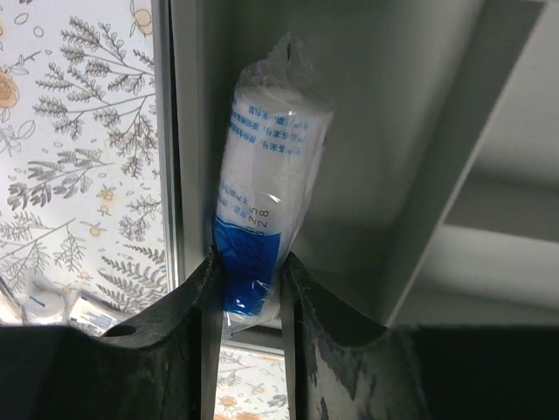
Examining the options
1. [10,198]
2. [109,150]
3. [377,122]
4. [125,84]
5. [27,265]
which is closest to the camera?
[377,122]

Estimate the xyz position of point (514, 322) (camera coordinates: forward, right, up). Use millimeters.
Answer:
(188, 113, -54)

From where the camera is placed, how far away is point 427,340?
3.4 cm

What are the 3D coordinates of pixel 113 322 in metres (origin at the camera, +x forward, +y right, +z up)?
(0.350, -0.160, -0.108)

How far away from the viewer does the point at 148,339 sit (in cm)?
6.6

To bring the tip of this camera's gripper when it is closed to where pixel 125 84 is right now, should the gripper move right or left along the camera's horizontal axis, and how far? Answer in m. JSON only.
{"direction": "left", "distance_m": 0.087}

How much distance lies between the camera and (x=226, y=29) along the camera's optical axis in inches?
4.95

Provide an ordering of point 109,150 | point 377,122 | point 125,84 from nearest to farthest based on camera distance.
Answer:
point 377,122 → point 125,84 → point 109,150

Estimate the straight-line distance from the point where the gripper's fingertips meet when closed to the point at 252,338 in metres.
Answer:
0.056

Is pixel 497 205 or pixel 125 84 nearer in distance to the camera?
pixel 497 205

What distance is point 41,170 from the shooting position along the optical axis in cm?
27.4

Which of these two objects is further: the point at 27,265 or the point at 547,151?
the point at 27,265

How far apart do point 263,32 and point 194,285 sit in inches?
3.60

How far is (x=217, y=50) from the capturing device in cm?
11.9

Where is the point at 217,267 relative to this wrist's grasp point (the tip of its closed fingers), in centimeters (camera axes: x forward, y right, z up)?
(-2.3, -1.0, 0.1)

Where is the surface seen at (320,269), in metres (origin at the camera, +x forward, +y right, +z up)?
(0.190, 0.020, -0.029)

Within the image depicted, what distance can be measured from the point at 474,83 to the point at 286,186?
67mm

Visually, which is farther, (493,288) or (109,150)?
(109,150)

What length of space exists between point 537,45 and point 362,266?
0.109 m

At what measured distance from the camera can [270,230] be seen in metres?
0.124

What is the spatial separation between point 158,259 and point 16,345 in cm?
29.2

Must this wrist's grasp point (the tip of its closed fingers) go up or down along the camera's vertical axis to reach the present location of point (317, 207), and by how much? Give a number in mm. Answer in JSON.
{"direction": "up", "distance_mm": 21}

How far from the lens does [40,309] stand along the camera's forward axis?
1.188 feet

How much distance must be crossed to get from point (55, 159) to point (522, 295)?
0.305 meters

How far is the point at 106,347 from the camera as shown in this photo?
0.040m

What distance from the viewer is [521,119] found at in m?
0.136

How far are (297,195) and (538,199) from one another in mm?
95
